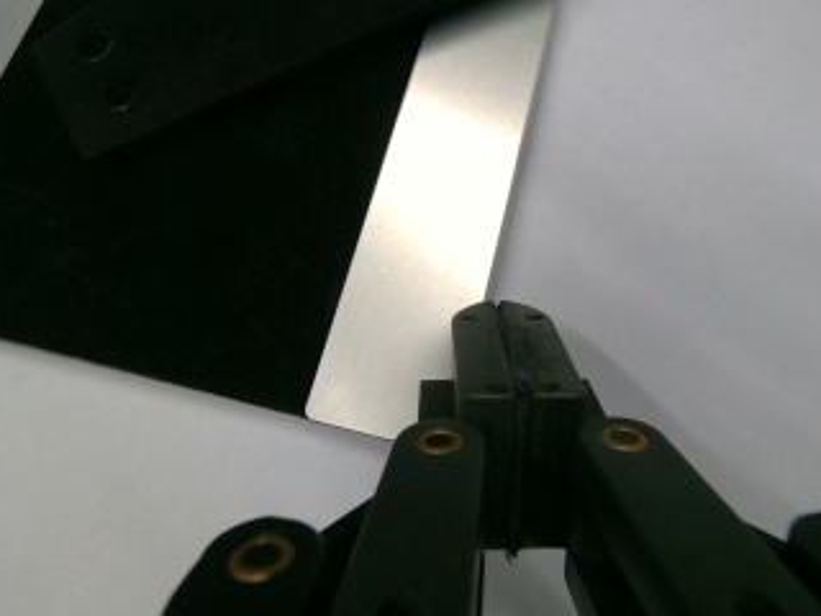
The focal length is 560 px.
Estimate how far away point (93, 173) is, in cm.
12.0
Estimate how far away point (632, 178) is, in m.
0.129
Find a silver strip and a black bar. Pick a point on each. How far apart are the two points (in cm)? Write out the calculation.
Silver strip: pixel (445, 219), depth ≈ 12.8 cm
Black bar: pixel (224, 50), depth ≈ 13.7 cm
Difference in the image plane ≈ 7.0 cm
Depth difference = 13.7 − 12.8 = 0.9 cm
Distance = √(difference in the image plane² + depth difference²) = √(7.0² + 0.9²) = 7.1 cm
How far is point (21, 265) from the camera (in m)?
0.128
